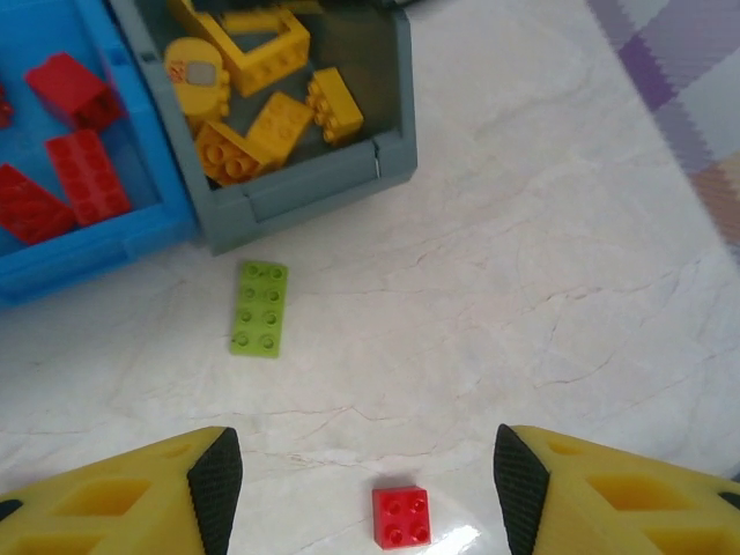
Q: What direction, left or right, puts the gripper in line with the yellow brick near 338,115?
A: Left
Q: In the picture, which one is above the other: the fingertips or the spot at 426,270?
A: The spot at 426,270
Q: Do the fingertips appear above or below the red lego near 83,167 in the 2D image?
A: Below
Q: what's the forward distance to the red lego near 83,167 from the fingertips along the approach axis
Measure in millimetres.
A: 225 mm
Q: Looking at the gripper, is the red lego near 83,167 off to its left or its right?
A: Left
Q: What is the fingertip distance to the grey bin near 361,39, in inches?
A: 10.9 in
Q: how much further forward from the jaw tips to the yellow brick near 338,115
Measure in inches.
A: 11.1 in
